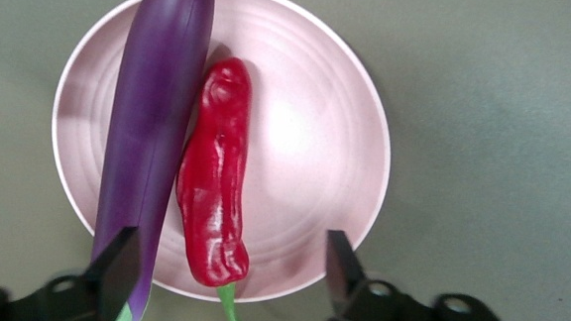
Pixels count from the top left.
Left/right offset of the eggplant located at (167,46) with respect to the end effector? Measure in cm. Use signs: + is left.
3.1
what sideways move puts the gripper in line with the pink plate located at (318,161)? Measure in cm. Use signs: + is left.
-4.8
how far in front of the tool tip is the pink plate located at (318,161), along the approach
Measure in cm.
7.3
To line the tool tip up with the eggplant located at (167,46), do you move up or down in the image?
up
Give the along-axis distance from the fingertip plane to the eggplant located at (167,46). Measure in cm.
1.9
